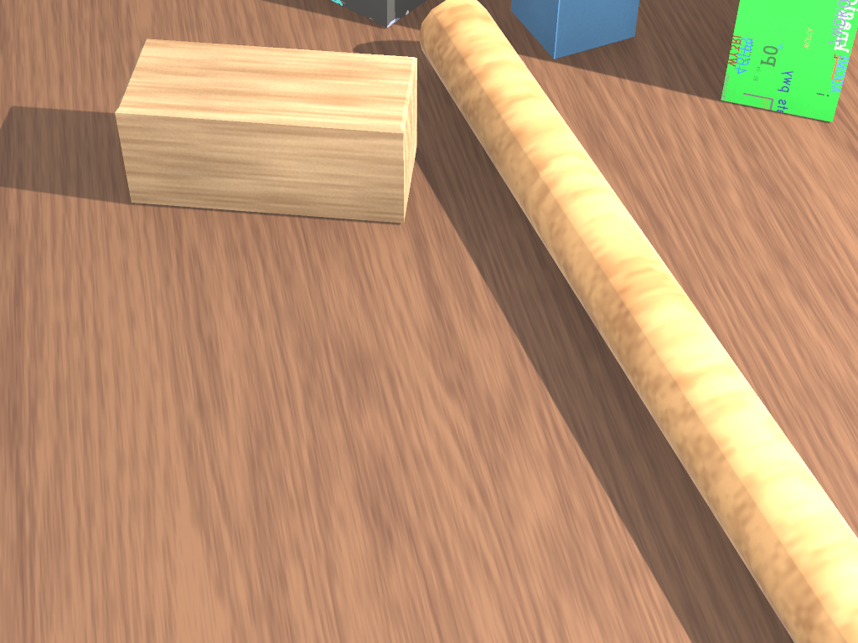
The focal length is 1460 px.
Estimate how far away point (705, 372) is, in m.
0.36
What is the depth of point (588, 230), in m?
0.40
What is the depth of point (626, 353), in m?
0.38
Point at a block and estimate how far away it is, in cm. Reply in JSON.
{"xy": [270, 130], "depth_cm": 41.4}
